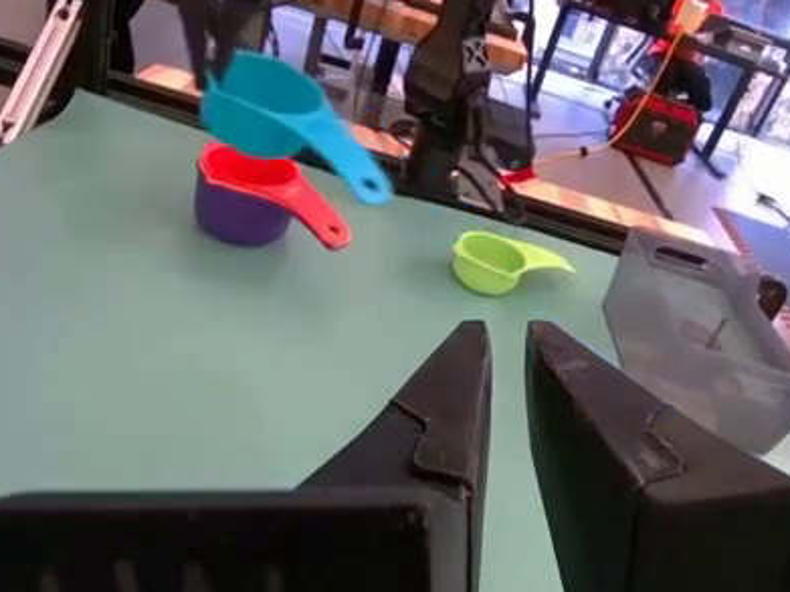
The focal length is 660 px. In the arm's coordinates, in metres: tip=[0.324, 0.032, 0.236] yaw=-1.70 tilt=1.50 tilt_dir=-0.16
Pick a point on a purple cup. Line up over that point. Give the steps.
Purple cup: pixel (237, 211)
Spot straight below the gripper: below the image
Offset right in the image ~ -0.133 m
Offset up in the image ~ 0.376 m
Image right, in the arm's axes = (cos(yaw), sin(yaw)) = (cos(-1.70), sin(-1.70)) = (-0.129, -0.992)
Image up, in the arm's axes = (-sin(yaw), cos(yaw)) = (0.992, -0.129)
Move = offset right * image right + offset up * image up = -0.133 * (-0.129, -0.992) + 0.376 * (0.992, -0.129) = (0.390, 0.083) m
Target = tip + move = (0.324, 0.032) + (0.390, 0.083) = (0.714, 0.115) m
Length of the move = sqrt(0.390**2 + 0.083**2) = 0.399 m
Already lined up (within 0.02 m)? 0.399 >= 0.02, so no
